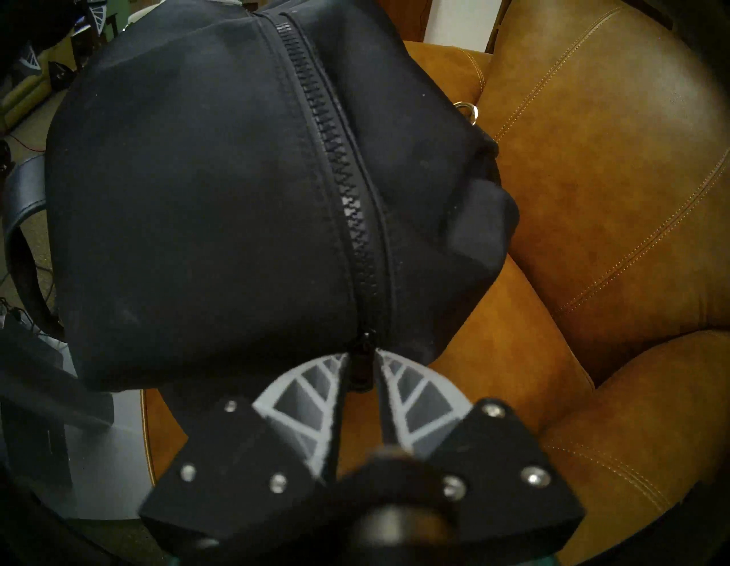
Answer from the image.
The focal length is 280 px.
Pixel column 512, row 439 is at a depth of 6 cm.
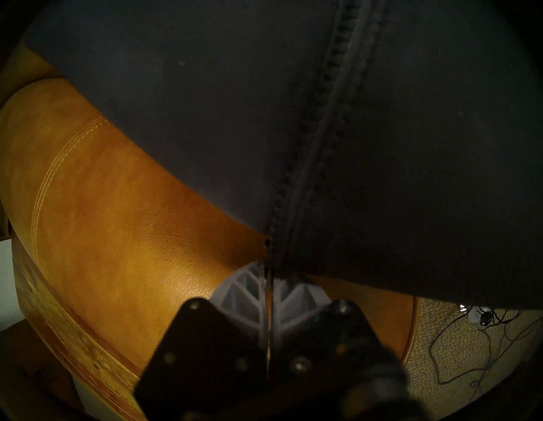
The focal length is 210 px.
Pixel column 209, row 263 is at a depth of 14 cm.
